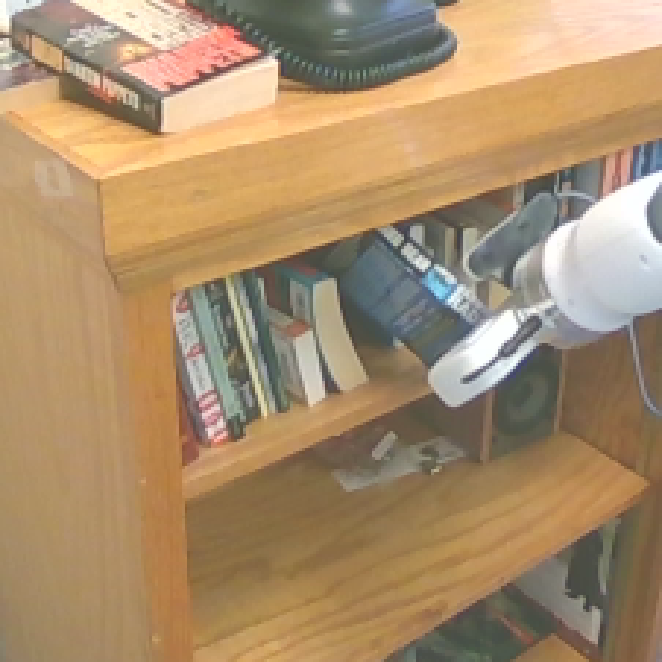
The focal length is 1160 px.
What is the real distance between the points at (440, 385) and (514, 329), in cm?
7.5
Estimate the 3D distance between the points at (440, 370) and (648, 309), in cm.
17.5
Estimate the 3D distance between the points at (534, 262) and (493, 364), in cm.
8.3
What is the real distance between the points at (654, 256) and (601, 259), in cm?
4.3
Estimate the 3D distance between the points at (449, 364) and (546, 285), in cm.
9.9
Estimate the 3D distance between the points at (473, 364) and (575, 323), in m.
0.083
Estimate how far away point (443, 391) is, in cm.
91.6
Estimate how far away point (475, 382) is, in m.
0.886
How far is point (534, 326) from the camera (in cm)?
87.7
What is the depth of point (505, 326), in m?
0.887
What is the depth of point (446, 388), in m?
0.911
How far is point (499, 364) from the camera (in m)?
0.876
